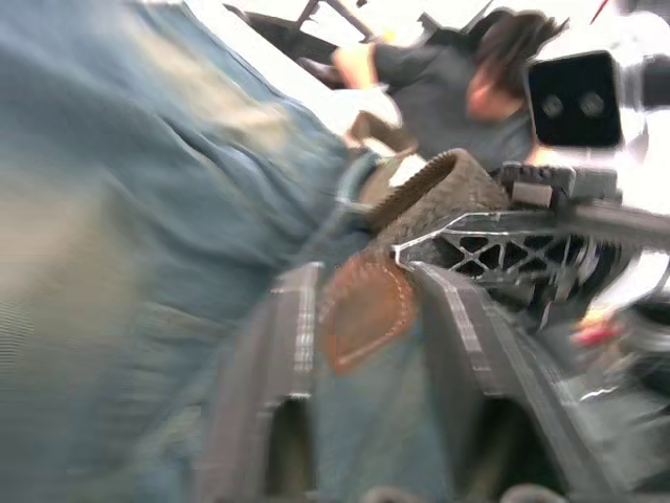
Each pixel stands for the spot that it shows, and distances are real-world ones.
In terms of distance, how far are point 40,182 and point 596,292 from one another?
0.24 meters

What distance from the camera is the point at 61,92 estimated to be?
0.22m

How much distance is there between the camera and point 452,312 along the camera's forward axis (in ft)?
0.26

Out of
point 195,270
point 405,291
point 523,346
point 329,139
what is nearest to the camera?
point 523,346

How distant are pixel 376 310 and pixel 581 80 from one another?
0.12 metres

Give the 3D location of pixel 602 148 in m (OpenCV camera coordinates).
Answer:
(0.107, -0.040, 0.162)

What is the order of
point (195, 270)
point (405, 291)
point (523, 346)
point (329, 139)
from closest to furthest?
point (523, 346) < point (405, 291) < point (195, 270) < point (329, 139)

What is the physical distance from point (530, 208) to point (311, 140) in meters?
0.29

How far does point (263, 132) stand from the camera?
14.16 inches

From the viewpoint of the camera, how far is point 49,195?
0.18 meters

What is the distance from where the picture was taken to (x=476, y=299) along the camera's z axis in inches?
3.17

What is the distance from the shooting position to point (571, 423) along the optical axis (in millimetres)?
60

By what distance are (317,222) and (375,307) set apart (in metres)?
0.18

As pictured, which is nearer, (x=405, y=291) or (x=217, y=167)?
(x=405, y=291)

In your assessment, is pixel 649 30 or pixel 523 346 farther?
pixel 649 30

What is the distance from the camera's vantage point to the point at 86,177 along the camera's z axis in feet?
0.64

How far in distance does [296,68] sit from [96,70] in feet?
1.19

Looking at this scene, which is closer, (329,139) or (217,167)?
(217,167)

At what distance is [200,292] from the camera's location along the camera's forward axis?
7.60 inches

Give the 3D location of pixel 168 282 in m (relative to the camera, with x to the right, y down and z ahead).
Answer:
(-0.075, 0.015, 0.186)

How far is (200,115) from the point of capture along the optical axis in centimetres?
30.7

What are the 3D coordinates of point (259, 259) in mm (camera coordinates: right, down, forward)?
(-42, 5, 234)

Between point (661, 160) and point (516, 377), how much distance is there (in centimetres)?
15.7
